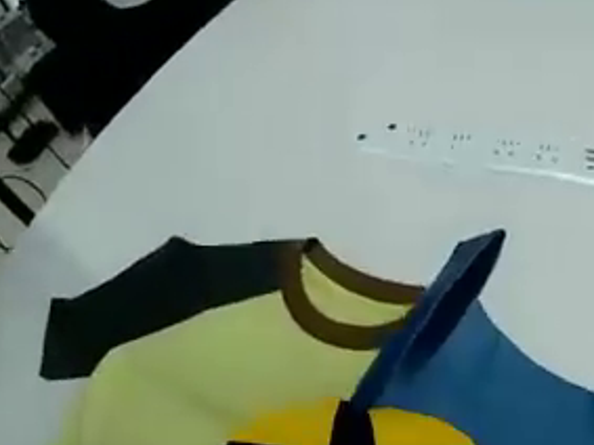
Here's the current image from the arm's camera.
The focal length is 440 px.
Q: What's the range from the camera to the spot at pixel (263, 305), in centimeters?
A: Approx. 36.0 centimeters
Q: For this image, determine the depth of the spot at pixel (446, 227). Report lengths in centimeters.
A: Approx. 34.5 centimeters
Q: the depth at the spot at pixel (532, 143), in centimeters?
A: Approx. 36.2 centimeters
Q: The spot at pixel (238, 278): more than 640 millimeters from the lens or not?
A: No
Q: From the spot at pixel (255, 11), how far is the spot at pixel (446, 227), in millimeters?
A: Approx. 650 millimeters
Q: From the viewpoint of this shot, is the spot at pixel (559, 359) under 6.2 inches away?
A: No
